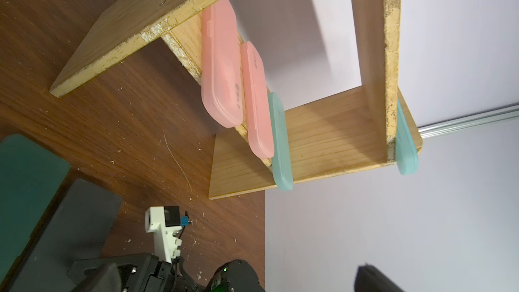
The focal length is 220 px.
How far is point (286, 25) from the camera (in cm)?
57.7
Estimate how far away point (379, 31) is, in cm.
25.5
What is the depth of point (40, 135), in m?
0.299
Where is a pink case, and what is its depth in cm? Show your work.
Pixel: (258, 112)
Edges: (248, 42), (263, 158)
Apparent span = √((263 - 248)² + (158 - 42)²) = 117 px
Physical span ≈ 21.0 cm
Depth = focal length × physical span / apparent span = 220 × 21.0 / 117 = 39.5 cm
